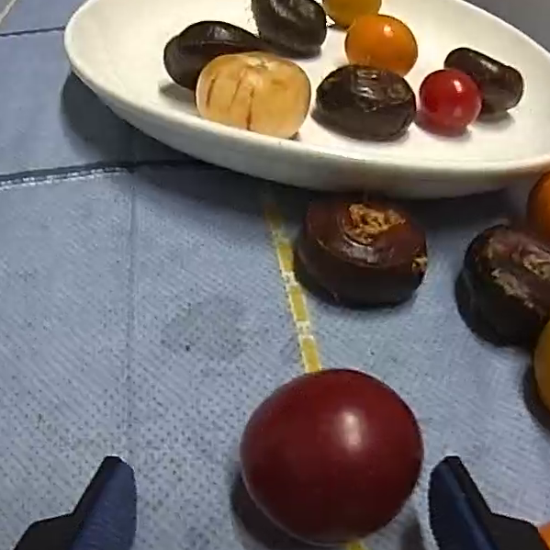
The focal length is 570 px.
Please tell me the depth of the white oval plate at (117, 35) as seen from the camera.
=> 24.9cm
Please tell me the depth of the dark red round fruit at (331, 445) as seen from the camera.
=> 10.7cm
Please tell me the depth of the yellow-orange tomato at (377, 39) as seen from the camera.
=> 24.6cm
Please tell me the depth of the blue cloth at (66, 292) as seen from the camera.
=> 16.7cm
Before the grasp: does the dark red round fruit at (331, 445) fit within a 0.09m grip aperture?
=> yes
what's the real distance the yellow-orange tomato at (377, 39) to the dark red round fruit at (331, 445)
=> 21.6cm
